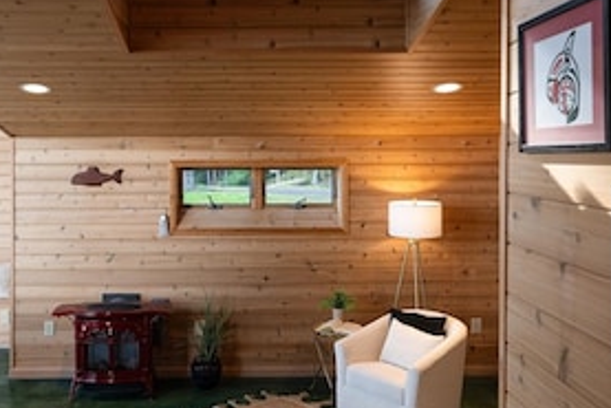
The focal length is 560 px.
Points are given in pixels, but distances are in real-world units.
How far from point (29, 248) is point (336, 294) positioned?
2.61 metres

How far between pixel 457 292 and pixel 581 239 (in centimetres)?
396

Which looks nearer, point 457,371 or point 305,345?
point 457,371

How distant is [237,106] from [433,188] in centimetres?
191

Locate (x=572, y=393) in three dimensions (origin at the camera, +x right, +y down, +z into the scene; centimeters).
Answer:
(58, 41, 137)

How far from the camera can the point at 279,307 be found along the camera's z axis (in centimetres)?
493

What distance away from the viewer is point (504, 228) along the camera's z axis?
5.61 ft

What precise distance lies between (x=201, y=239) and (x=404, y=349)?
1845mm

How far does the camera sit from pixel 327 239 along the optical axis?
495 cm

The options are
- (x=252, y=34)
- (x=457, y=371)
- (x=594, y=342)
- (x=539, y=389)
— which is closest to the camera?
(x=594, y=342)

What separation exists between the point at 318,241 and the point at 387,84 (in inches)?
63.5

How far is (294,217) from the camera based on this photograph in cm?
504

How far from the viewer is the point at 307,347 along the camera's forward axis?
4.98m

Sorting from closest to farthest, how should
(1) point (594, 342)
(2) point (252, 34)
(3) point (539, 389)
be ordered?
(1) point (594, 342), (3) point (539, 389), (2) point (252, 34)

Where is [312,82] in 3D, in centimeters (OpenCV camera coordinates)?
(3, -84, 380)

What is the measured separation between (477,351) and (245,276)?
6.89ft

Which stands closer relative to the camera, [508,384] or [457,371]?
[508,384]

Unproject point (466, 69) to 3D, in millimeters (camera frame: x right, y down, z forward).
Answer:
(997, -872, 3667)

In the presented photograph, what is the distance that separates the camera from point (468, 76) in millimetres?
3783

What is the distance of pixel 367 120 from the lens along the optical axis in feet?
14.8

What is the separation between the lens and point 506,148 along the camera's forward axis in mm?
1689

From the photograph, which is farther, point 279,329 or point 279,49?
point 279,329

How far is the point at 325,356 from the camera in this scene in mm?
4960
